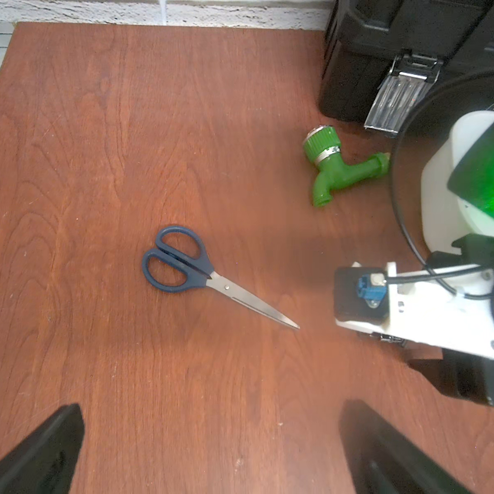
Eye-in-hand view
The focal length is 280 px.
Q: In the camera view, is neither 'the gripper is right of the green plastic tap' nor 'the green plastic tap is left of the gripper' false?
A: no
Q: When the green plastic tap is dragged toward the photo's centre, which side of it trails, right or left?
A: right
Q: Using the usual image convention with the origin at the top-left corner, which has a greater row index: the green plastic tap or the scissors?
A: the scissors
